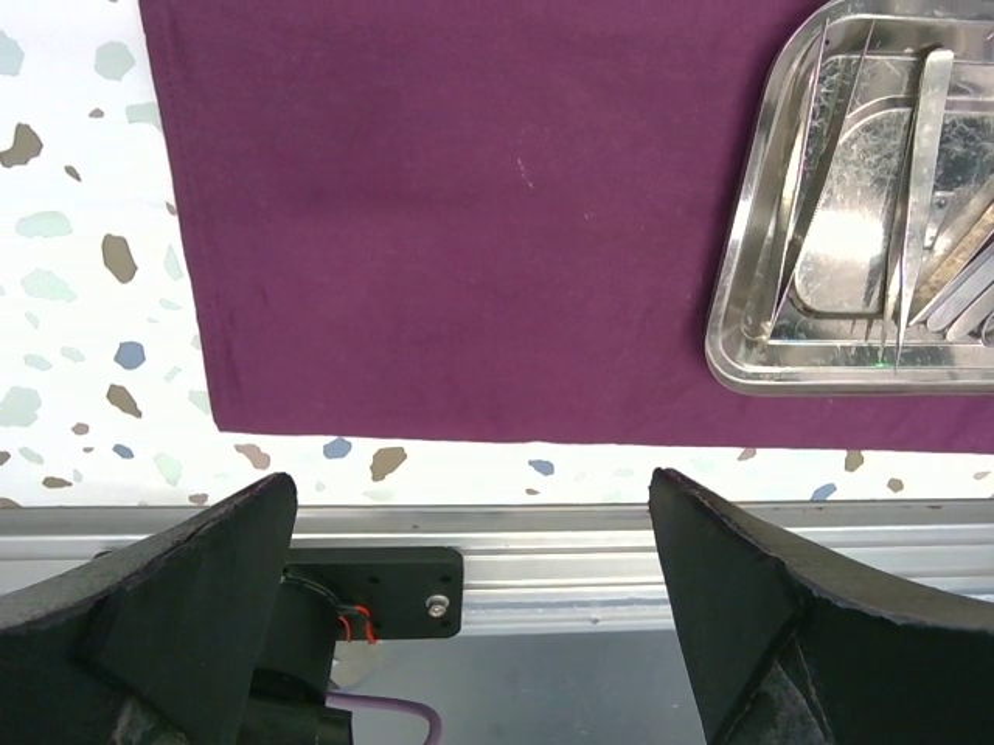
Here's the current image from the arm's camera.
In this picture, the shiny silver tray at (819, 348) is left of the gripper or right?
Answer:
right
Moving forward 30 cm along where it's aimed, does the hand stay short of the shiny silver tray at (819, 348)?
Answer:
no
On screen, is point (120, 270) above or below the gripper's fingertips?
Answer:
above
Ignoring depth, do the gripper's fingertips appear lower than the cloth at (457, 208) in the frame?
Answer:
yes
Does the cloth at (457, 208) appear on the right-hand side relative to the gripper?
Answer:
no
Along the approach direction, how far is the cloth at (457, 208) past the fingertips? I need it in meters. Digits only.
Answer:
0.128
